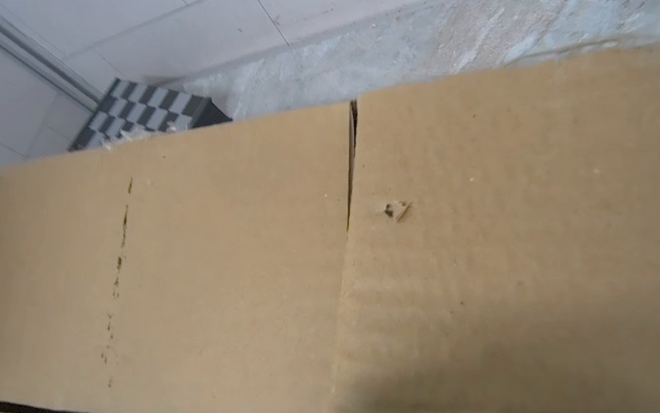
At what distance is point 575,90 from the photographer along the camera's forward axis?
0.107 m

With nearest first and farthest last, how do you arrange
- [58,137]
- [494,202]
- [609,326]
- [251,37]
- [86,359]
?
[609,326] → [494,202] → [86,359] → [251,37] → [58,137]

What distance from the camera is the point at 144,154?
187 millimetres

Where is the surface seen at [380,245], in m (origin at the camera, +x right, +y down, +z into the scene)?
(0.015, 0.011, 0.116)

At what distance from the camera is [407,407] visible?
0.095 m

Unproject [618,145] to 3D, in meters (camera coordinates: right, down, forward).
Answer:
(0.073, -0.014, 0.097)

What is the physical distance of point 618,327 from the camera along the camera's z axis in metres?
0.081

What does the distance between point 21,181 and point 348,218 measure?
0.187m

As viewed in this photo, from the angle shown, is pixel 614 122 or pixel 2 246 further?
pixel 2 246

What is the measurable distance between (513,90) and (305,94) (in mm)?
391

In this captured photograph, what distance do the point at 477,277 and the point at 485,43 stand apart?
34.7cm

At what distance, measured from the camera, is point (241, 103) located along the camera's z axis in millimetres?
547

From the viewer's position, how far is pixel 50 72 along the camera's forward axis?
2.375 feet

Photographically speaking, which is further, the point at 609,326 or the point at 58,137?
the point at 58,137

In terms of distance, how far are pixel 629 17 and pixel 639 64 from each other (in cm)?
29.4

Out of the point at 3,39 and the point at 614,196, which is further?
the point at 3,39

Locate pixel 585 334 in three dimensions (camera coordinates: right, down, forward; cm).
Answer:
(5.8, 2.7, 8.4)

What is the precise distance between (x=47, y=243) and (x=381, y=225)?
16.3cm

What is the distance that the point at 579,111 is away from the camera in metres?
0.105

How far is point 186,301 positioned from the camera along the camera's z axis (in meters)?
0.149

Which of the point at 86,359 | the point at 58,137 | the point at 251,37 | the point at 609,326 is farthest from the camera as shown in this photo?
the point at 58,137

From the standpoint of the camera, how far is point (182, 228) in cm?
16.3
